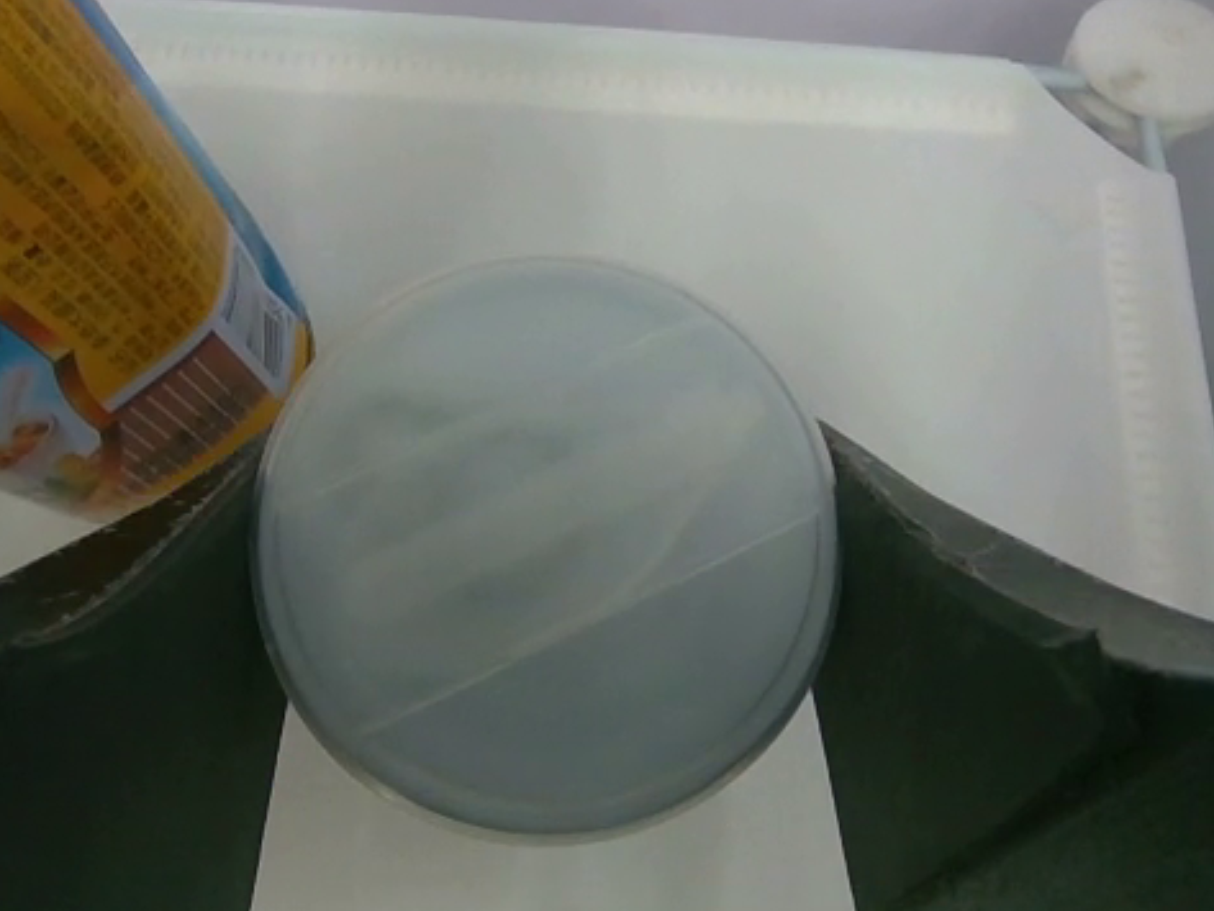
[request] Let's figure out how wide the pale translucent lid at (547, 550) is. (Unit: m) Roughly is fine.
[reply] 0.07
[request] Say the depth of the pale translucent lid at (547, 550). (Unit: m) Roughly is fine.
[reply] 0.11
[request] How far away does the can at (6, 273) sit from the point where this was shot (m)? Roughly is fine.
[reply] 0.12
